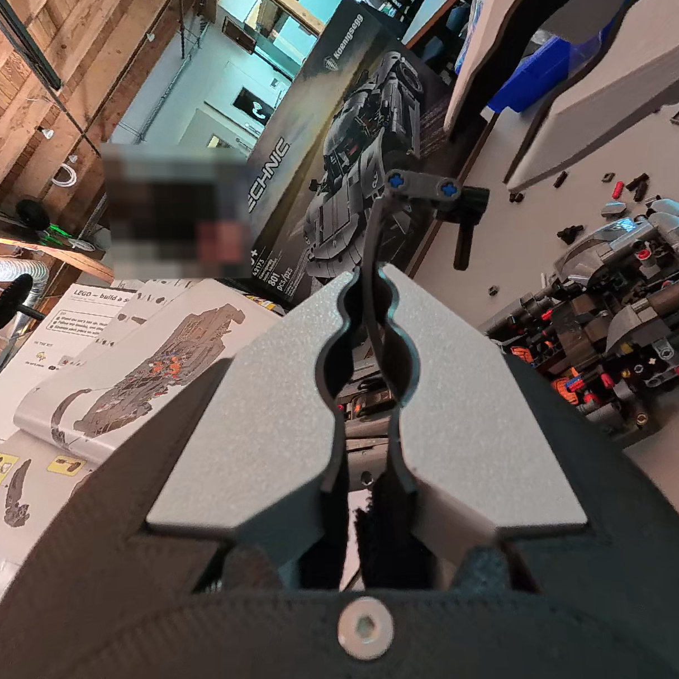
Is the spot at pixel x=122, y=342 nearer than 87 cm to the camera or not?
Yep.

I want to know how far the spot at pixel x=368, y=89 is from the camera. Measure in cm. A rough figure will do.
~58 cm.

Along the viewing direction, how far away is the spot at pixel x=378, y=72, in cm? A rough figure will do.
~58 cm.

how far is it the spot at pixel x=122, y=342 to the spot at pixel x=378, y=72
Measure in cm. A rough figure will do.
~47 cm.

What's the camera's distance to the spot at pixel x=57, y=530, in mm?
~67 mm.

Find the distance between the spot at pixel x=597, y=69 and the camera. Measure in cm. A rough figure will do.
~10 cm.

